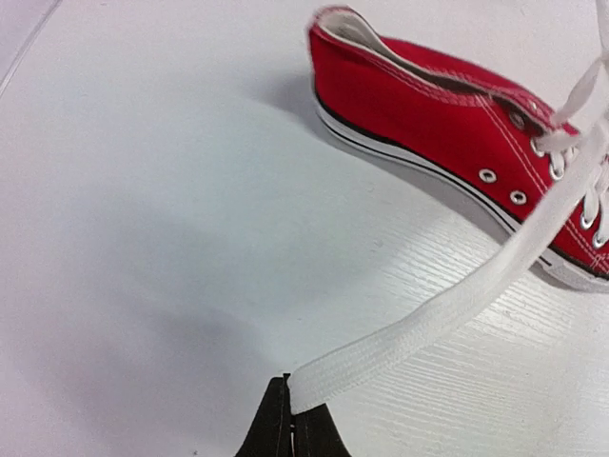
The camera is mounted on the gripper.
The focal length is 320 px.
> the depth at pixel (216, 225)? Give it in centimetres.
I'd estimate 18.5 centimetres.
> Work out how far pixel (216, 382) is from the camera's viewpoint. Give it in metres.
I'd estimate 0.170 metres.
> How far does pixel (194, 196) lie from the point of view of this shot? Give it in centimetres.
Looks like 18.9 centimetres.
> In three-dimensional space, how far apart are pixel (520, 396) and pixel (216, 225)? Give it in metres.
0.216 metres
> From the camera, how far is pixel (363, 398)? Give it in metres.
Estimated at 0.160 metres.
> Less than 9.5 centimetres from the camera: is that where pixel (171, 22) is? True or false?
false
